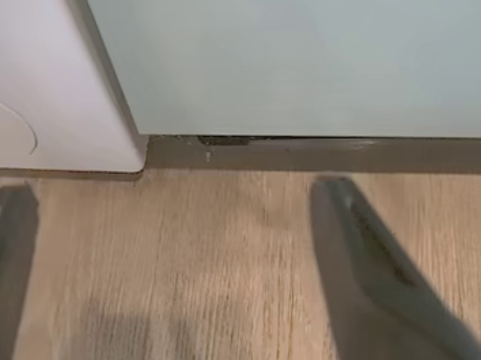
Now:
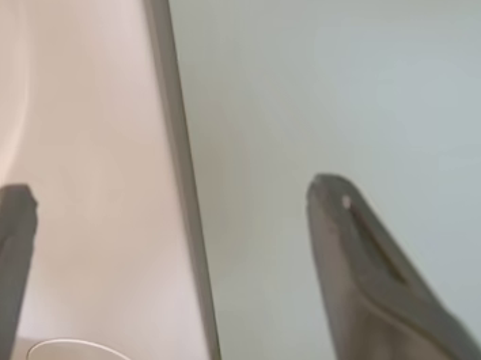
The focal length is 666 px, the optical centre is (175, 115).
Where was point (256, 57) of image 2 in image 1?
out of view
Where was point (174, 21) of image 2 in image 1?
out of view
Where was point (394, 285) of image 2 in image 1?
on the gripper
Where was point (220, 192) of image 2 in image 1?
out of view
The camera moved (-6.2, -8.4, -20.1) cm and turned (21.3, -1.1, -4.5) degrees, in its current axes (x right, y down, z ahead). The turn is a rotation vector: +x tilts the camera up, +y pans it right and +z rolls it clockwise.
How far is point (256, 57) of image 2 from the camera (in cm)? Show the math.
In image 1: out of view, so can't triangulate
Depth by eye: about 34.2 cm
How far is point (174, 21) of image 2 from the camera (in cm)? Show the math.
In image 1: out of view, so can't triangulate
Depth by eye: about 33.7 cm
